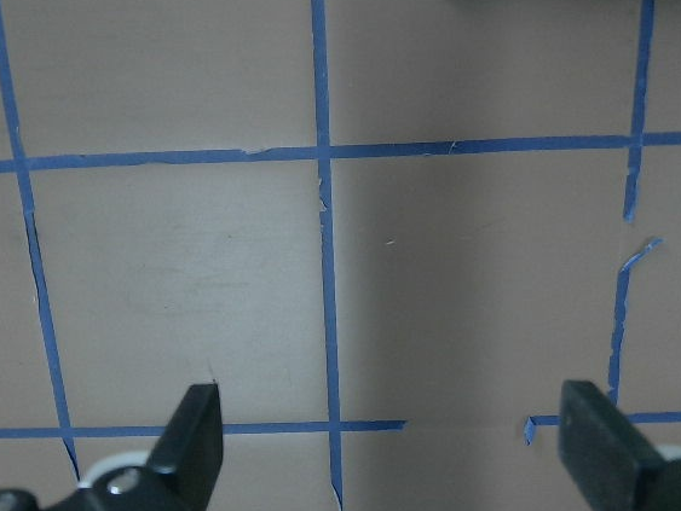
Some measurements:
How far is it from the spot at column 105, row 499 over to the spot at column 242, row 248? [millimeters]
Approximately 368 millimetres.
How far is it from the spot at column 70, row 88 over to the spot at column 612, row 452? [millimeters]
Approximately 443 millimetres.
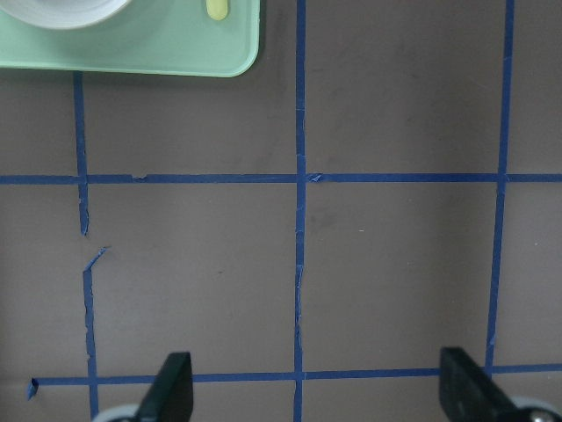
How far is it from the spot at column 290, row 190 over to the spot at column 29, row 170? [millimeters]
Approximately 287 millimetres.
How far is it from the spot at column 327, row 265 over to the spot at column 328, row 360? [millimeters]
Approximately 118 millimetres.
